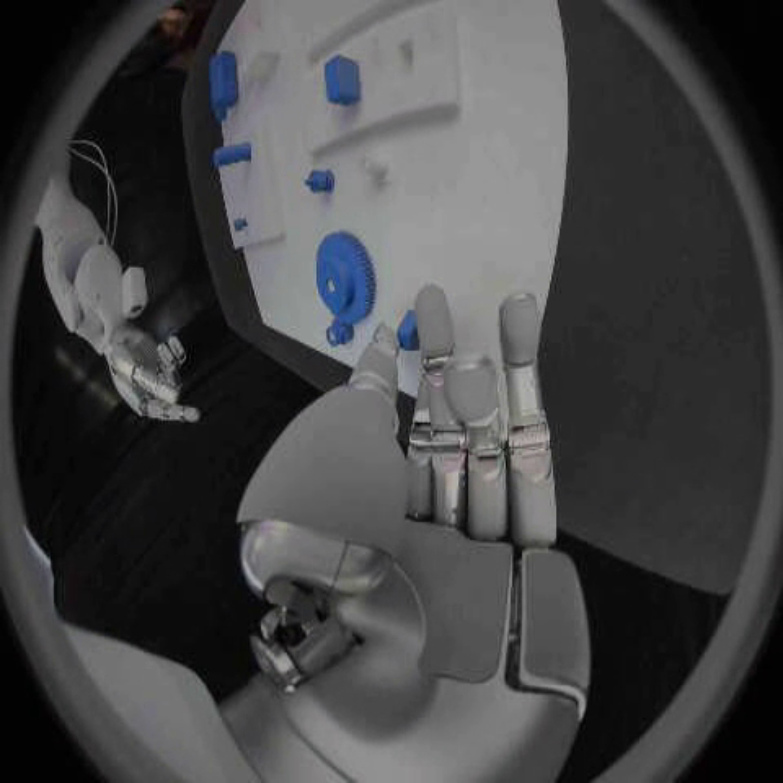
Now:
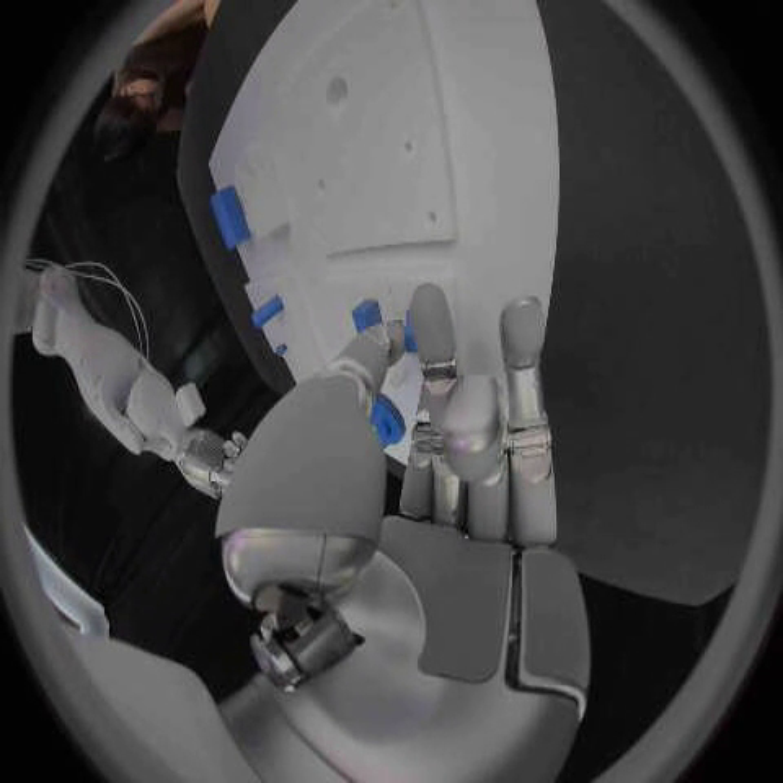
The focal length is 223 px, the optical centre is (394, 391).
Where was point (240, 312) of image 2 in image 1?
[213, 226]
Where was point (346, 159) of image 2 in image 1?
out of view
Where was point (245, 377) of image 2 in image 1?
[216, 340]
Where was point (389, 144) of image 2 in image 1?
out of view
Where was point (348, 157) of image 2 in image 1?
out of view
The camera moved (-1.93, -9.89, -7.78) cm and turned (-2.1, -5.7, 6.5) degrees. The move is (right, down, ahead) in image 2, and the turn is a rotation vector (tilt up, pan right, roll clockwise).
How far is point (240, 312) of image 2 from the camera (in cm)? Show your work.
In image 1: (213, 226)
Lens distortion: too large to triangulate
Depth ≈ 42.8 cm
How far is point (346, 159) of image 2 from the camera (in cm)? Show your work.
In image 1: out of view, so can't triangulate
Depth ≈ 10.3 cm
